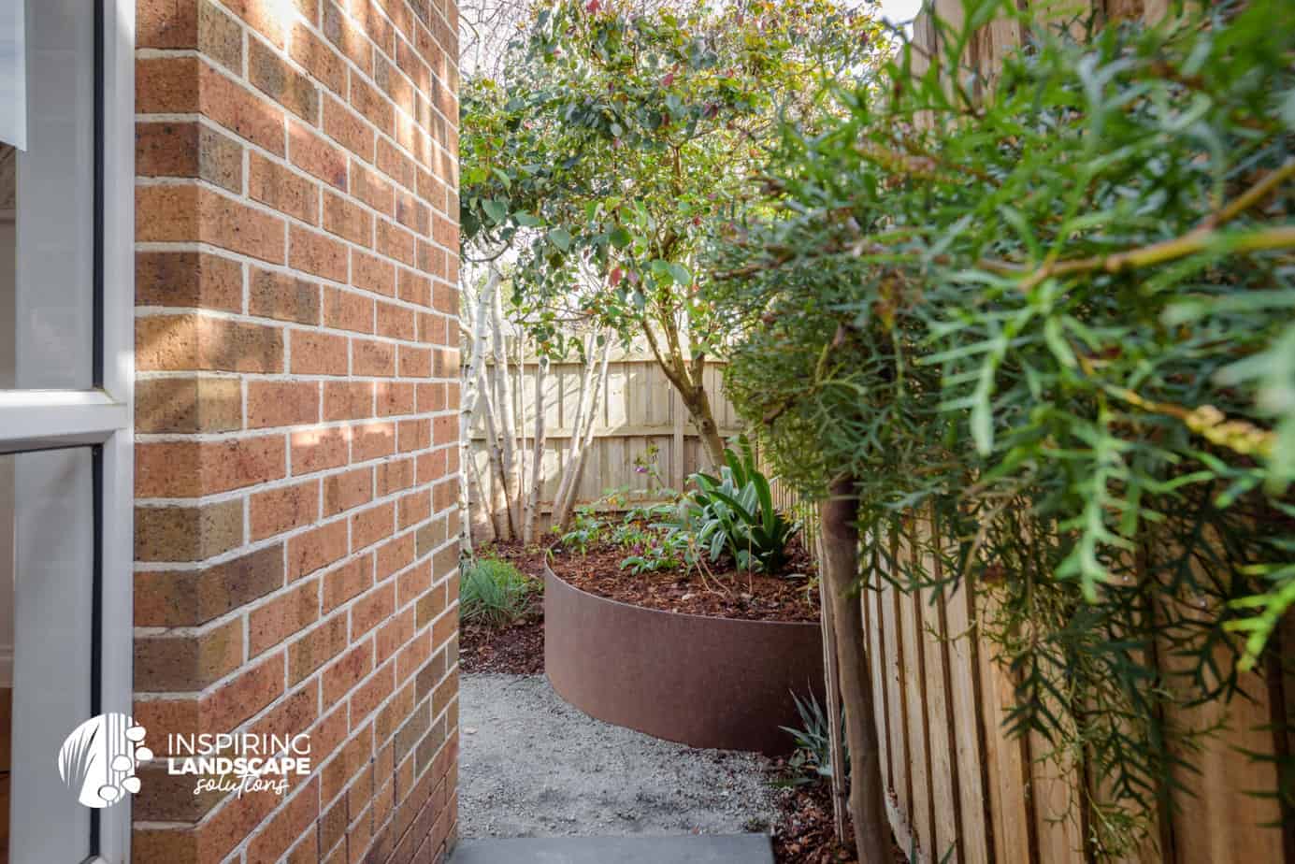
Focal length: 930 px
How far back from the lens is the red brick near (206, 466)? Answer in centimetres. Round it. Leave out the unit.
130

